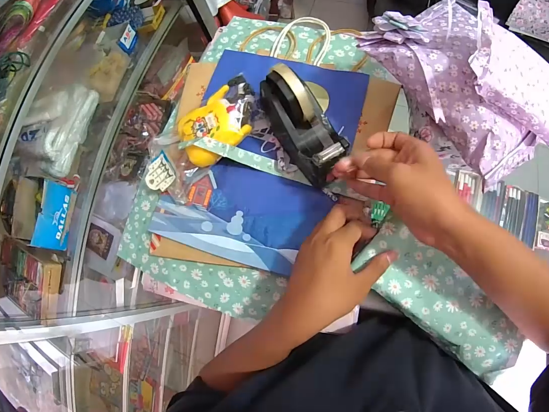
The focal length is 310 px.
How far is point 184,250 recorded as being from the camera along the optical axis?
17.02 inches

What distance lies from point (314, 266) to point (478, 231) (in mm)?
164

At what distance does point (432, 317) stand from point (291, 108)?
305 mm

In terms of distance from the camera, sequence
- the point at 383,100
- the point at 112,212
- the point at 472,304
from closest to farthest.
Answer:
the point at 472,304
the point at 383,100
the point at 112,212

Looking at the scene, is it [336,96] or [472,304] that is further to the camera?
[336,96]

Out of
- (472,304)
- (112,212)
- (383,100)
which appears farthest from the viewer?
(112,212)

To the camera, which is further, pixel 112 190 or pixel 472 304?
pixel 112 190

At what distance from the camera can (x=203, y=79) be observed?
489 mm

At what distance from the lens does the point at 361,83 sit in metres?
0.440

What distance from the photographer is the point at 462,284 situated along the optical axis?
0.998ft

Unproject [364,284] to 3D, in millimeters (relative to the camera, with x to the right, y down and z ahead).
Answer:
(95, 85, 312)

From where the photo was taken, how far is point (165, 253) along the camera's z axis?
0.438 meters

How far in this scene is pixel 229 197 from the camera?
1.446 feet

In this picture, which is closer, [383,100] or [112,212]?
[383,100]

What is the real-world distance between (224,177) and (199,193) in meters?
0.043

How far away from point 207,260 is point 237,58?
1.082 feet

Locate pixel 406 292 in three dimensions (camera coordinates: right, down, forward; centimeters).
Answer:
(15.0, 10.1, 32.2)

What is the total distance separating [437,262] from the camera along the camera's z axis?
1.055 feet

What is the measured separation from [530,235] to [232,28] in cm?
80.0

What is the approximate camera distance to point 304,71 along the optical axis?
0.456m

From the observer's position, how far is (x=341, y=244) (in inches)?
12.13

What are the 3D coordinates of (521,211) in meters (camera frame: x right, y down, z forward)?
(0.568, 0.016, 0.546)

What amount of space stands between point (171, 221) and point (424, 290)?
13.82 inches
